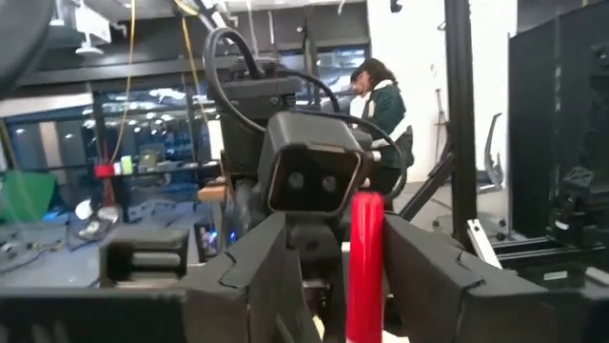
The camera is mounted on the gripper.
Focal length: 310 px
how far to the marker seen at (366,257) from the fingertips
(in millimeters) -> 19
